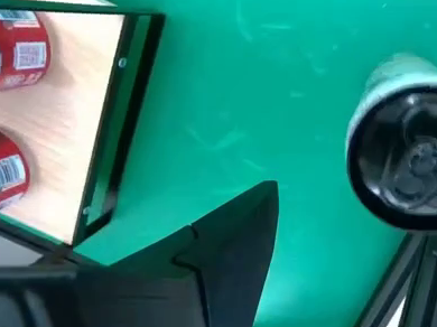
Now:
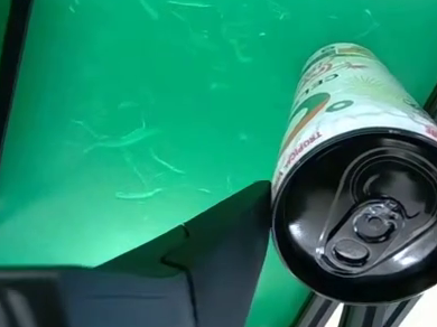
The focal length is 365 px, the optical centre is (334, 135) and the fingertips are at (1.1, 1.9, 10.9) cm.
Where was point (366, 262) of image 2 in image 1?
[421, 195]
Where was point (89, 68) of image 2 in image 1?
[197, 85]
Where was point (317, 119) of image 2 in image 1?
[376, 88]
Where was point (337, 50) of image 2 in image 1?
[396, 57]
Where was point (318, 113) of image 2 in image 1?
[376, 86]
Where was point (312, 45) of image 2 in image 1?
[376, 56]
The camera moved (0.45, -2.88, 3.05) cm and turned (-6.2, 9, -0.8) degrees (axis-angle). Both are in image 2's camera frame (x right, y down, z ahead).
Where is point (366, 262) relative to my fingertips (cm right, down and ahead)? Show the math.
Match in image 1: (421, 195)
Lens distortion: small
With the camera's turn undone = (421, 195) rotated by (6.2, -9, 0.8) degrees = (361, 155)
Parallax in y = 155 − 262 = -107 px
Pixels from centre = 155 − 135 = 20 px
Depth = (focal length × move down − pixels from centre × move ahead) ÷ parallax = (365 × (-2.88) − 20 × 3.05) ÷ (-107) = (-1051.2 − 61) ÷ (-107) = -1112.2 ÷ (-107) = 10.4 cm
Right of the camera = (x − centre x) × depth ÷ focal length = (366 − 334) × 10.4 ÷ 365 = 0.9 cm
Down from the camera = (y − centre y) × depth ÷ focal length = (262 − 135) × 10.4 ÷ 365 = 3.6 cm
Offset = (right, down, depth) − fingertips = (0.9, 3.6, 10.4) − (1.1, 1.9, 10.9) = (-0.2, 1.7, -0.5) cm
Between the fingers? maybe
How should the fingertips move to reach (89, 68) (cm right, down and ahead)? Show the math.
Match in image 1: (197, 85)
Lens distortion: small
With the camera's turn undone = (197, 85) rotated by (6.2, -9, 0.8) degrees = (124, 36)
Parallax in x = 124 − 89 = 35 px
Pixels from centre = 124 − 334 = -210 px
Depth = (focal length × move right − pixels from centre × move ahead) ÷ parallax = (365 × 0.45 − (-210) × 3.05) ÷ 35 = (164.25 − (-640.5)) ÷ 35 = 804.75 ÷ 35 = 23.0 cm
Right of the camera ≈ -15.7 cm
Down from the camera ≈ -4.2 cm
Offset = (right, down, depth) − fingertips = (-15.7, -4.2, 23.0) − (1.1, 1.9, 10.9) = (-16.8, -6.1, 12.1) cm
Between the fingers? no
